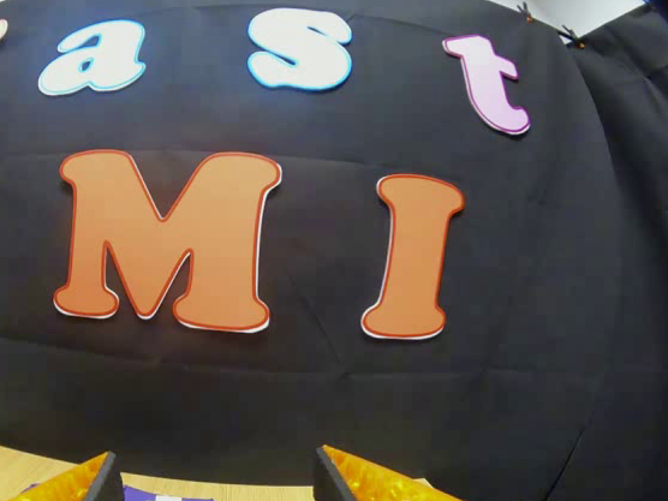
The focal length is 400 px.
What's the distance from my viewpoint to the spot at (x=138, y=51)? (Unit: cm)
62.6 cm

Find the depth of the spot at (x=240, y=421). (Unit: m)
0.639 m

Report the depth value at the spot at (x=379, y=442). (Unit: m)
0.701 m

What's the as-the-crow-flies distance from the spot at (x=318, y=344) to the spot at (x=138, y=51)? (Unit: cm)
74.7 cm

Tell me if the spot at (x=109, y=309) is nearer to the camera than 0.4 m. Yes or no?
no

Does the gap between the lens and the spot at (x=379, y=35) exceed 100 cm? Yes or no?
no

